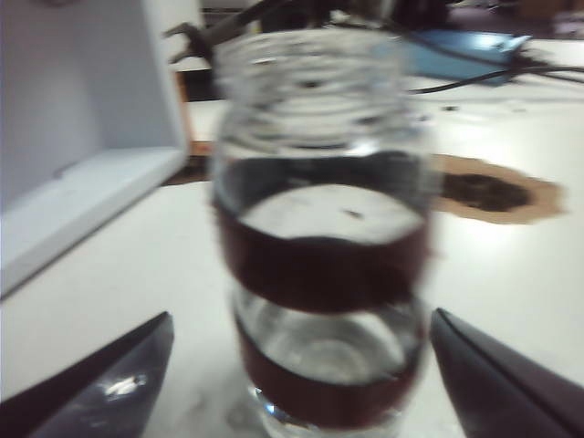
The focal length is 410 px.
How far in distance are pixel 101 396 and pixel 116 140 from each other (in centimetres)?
26.6

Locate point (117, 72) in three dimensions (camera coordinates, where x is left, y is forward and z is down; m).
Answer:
(0.128, 0.294, -0.105)

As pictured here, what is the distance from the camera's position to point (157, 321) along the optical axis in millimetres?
123

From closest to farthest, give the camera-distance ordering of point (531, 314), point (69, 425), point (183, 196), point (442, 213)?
point (69, 425) → point (531, 314) → point (442, 213) → point (183, 196)

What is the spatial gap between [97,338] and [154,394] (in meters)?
0.101

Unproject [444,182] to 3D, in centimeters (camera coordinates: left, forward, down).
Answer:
(-9.7, 27.3, -2.5)

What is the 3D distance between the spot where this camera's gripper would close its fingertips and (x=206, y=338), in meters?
0.090

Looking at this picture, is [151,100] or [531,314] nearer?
[531,314]

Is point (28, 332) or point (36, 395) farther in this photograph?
point (28, 332)

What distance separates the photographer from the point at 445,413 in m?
0.159

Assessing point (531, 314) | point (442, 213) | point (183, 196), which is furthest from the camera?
point (183, 196)

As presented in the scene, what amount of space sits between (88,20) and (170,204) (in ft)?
0.427

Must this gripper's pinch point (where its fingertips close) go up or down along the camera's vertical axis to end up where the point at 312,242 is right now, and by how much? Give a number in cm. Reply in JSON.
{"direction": "up", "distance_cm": 3.9}

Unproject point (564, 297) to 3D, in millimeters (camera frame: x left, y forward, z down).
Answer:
(-125, 194, 36)

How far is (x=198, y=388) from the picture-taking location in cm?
17.8

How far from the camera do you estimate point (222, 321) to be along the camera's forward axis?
20.4 cm

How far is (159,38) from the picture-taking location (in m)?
0.289

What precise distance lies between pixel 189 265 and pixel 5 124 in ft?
0.451

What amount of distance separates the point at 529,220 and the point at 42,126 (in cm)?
30.4

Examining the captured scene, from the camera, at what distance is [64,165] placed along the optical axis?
28.9cm

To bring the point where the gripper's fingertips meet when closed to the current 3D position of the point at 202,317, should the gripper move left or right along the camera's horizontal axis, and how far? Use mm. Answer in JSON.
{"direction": "left", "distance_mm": 37}

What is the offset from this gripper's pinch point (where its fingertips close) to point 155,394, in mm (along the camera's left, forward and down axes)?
(31, 7, 7)

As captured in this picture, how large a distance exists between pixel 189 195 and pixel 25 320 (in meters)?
0.122

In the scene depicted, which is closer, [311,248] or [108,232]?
[311,248]

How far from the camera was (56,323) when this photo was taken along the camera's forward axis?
214 mm

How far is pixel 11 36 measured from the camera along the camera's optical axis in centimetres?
22.9

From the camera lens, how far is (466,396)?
0.114m
